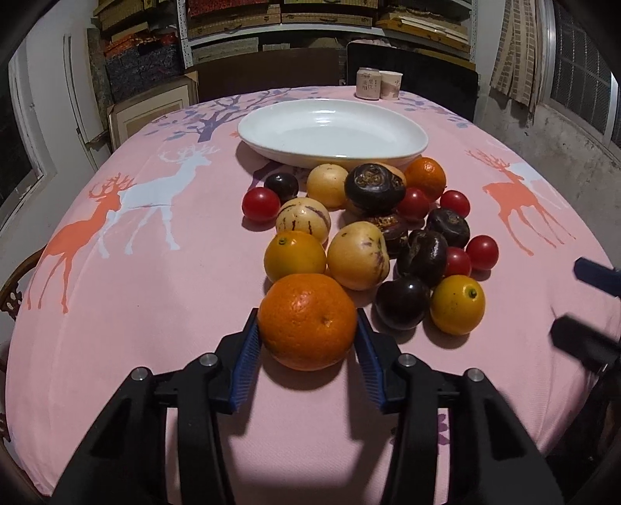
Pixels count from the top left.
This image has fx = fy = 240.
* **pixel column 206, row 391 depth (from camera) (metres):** 0.060
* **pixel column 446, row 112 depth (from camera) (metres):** 0.480
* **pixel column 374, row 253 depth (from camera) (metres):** 0.131
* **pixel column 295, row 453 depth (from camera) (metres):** 0.087
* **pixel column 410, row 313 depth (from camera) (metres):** 0.118
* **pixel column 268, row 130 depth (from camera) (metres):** 0.318
